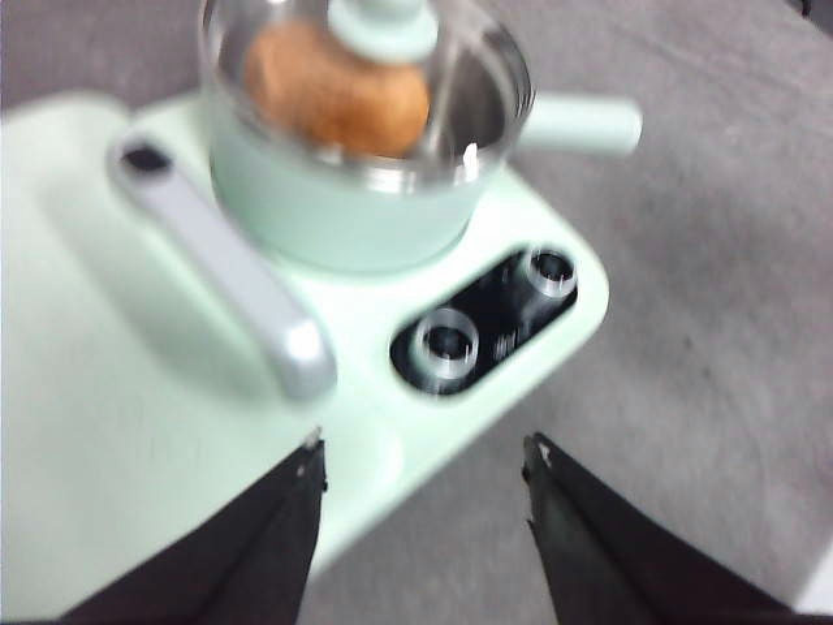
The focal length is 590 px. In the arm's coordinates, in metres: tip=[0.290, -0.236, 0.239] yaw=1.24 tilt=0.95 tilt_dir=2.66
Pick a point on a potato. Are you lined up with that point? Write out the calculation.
Potato: pixel (336, 89)
Spot straight below the gripper: (343, 598)
Error right in the image ~ -0.030 m
Error up in the image ~ 0.196 m
Image right, in the arm's axes = (cos(yaw), sin(yaw)) = (cos(1.24), sin(1.24)) = (0.325, 0.946)
Image up, in the arm's axes = (-sin(yaw), cos(yaw)) = (-0.946, 0.325)
Move = error right * image right + error up * image up = -0.030 * (0.325, 0.946) + 0.196 * (-0.946, 0.325) = (-0.195, 0.035) m
Target = tip + move = (0.290, -0.236) + (-0.195, 0.035) = (0.095, -0.201) m
Length of the move = sqrt((-0.195)**2 + 0.035**2) = 0.198 m
Lined up (within 0.02 m)? 0.198 >= 0.02, so no
